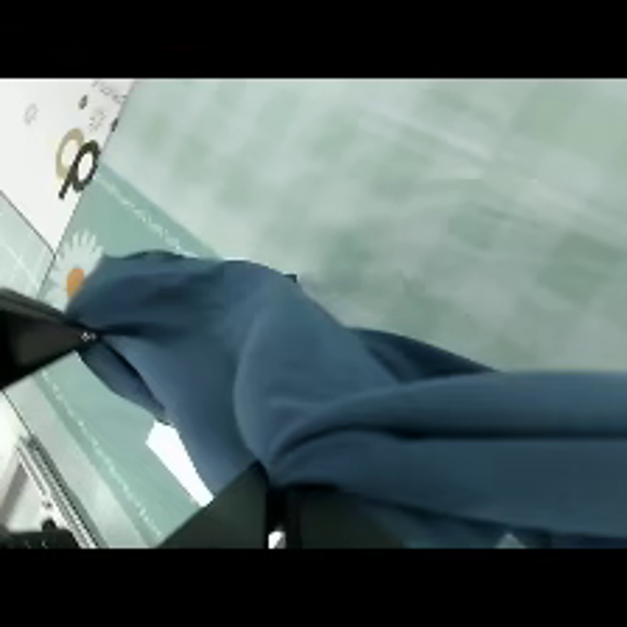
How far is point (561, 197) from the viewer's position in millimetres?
407

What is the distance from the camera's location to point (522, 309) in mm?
411

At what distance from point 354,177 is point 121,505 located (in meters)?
0.391

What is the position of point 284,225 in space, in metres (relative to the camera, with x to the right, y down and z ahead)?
(0.010, -0.107, 0.557)

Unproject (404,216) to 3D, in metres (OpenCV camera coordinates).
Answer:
(0.099, -0.098, 0.478)

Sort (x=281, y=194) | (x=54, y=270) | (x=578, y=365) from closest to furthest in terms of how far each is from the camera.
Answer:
(x=578, y=365) < (x=281, y=194) < (x=54, y=270)

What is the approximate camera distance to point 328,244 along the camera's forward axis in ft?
1.708

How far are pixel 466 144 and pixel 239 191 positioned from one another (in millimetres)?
221

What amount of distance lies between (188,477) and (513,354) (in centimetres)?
31.6

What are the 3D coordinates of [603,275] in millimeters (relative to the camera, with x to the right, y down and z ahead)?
(197, -43, 384)

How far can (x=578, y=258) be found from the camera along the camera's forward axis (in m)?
0.395

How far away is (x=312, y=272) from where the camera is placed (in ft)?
1.734

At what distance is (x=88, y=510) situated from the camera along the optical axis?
679mm

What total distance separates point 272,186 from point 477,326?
237 millimetres

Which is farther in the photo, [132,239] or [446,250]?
[132,239]

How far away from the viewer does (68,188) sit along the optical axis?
79.8cm

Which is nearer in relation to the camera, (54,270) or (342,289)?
(342,289)

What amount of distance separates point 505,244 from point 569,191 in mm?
49

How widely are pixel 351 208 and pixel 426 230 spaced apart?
73mm

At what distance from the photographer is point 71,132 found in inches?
31.94

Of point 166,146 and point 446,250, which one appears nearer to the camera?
point 446,250

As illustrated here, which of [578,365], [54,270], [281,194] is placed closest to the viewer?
[578,365]

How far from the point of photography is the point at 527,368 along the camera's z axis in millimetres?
402
